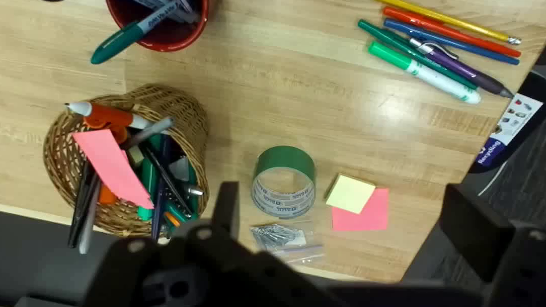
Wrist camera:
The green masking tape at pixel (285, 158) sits 46 centimetres from the camera.
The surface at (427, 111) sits 43 centimetres from the camera.
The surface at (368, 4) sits 38 centimetres from the camera.
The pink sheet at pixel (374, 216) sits 53 centimetres from the camera.
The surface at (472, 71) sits 40 centimetres from the camera.
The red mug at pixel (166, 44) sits 34 centimetres from the camera.
